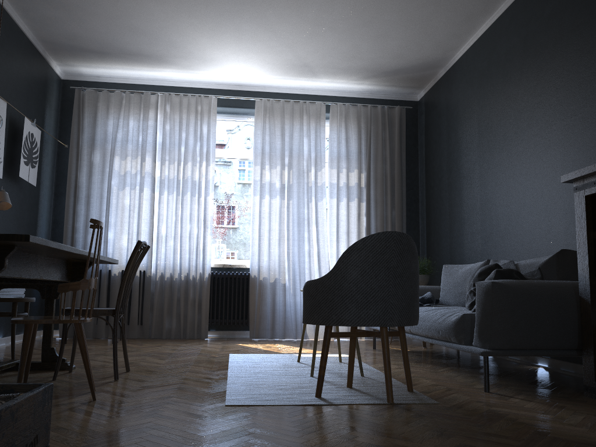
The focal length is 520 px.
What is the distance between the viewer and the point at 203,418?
6.84 feet

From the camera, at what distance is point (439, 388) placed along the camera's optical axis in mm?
2834

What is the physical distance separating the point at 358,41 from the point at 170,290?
129 inches

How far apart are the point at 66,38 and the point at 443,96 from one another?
3979mm

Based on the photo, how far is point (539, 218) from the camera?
3838mm

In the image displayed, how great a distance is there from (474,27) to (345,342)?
3.37 meters

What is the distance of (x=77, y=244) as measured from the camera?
18.6 feet

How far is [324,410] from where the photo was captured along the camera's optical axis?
2.26 metres

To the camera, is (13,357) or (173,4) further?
(173,4)

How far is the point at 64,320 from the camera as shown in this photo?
2.32m

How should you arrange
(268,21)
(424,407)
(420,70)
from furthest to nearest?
(420,70) → (268,21) → (424,407)

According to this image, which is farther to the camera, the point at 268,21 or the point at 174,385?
the point at 268,21

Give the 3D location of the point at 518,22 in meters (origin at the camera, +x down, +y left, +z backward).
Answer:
(-1.70, -1.80, -4.21)

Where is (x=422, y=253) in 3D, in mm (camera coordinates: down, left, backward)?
(262, -1498, -6223)

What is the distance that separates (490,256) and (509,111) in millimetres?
1251

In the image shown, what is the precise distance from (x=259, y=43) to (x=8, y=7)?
7.42ft

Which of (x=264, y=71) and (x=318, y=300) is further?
(x=264, y=71)

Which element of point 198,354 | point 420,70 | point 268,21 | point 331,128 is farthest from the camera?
point 331,128

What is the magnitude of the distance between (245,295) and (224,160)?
167 cm

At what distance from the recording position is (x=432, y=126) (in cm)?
600

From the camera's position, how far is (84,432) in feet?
6.06

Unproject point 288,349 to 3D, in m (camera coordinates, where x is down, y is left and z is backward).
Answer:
(1.08, 0.08, -4.73)

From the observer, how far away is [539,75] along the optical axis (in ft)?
12.8
